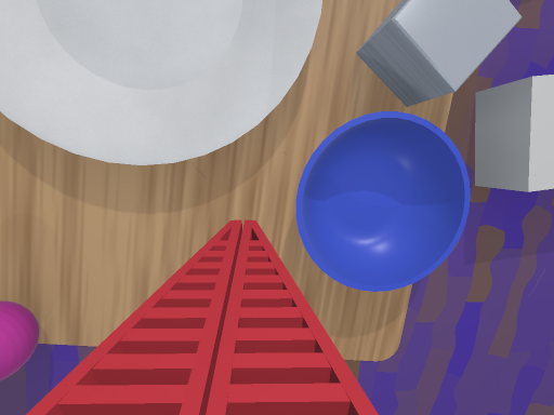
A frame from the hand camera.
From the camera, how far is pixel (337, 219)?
17.7 centimetres

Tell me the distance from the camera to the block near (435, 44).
12.9 centimetres

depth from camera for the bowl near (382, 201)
17.8 centimetres

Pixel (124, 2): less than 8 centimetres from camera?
No

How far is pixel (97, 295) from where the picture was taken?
17.3 centimetres

